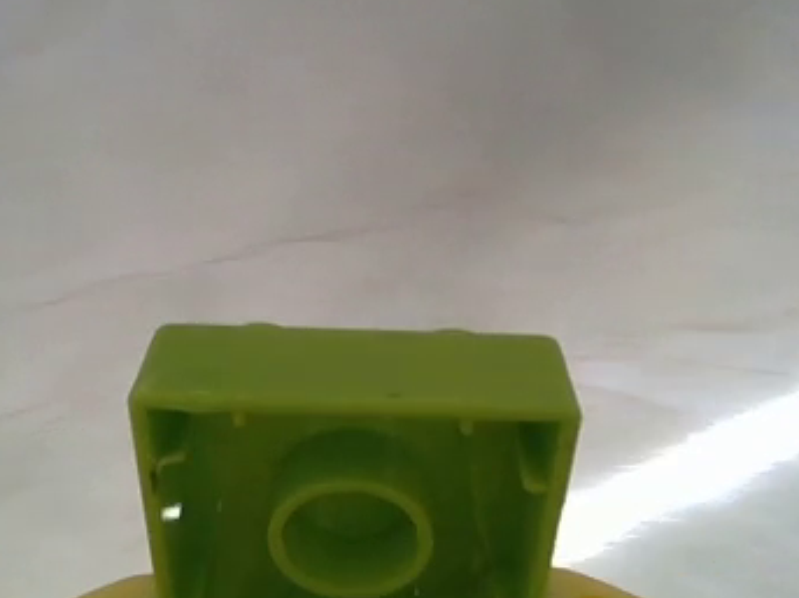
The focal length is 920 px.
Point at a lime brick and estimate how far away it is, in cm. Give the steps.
Position in the image: (355, 487)
Edge pixels: (157, 581), (543, 581)
Span in the image = 543 - 157 = 386 px
Real span ~ 3.1 cm
Distance from the camera = focal length * real span / span in the image = 920 * 3.1 / 386 = 7.4 cm
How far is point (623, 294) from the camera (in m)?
0.165
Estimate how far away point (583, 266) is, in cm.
16.6
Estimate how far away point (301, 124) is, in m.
0.175
